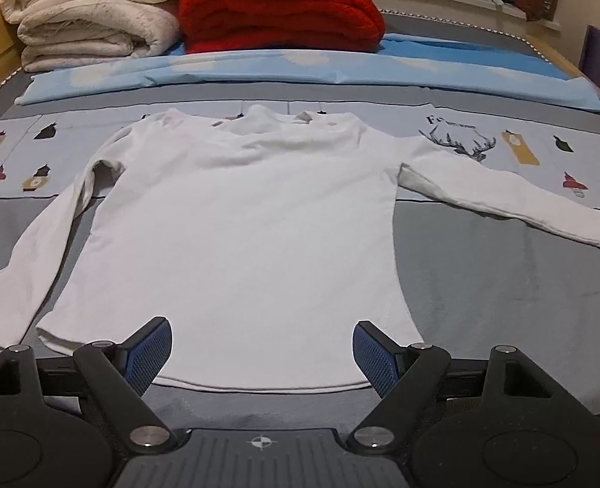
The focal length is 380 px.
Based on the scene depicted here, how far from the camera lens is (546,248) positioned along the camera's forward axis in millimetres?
535

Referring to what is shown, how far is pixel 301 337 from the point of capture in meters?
0.417

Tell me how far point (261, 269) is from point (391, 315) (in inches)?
6.73

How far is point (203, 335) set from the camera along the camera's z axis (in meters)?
0.412

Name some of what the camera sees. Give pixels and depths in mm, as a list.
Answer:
- white long-sleeved shirt (236,241): 506 mm
- bed (495,302): 463 mm

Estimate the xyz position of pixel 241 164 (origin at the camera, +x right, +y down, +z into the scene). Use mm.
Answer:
(-96, -131, 616)

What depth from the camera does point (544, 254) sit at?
52.7cm

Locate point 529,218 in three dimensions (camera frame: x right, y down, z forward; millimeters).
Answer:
(399, -41, 574)

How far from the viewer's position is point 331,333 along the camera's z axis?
0.423m

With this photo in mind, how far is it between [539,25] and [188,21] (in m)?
1.520

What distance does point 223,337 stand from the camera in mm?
412

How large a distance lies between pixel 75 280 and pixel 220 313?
206 mm

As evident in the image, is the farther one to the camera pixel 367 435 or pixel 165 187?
pixel 165 187

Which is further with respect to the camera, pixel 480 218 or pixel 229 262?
pixel 480 218

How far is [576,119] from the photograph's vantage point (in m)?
0.870

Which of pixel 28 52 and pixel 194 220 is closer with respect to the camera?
pixel 194 220

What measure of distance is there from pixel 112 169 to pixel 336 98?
50.5cm

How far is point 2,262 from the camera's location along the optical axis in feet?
1.516
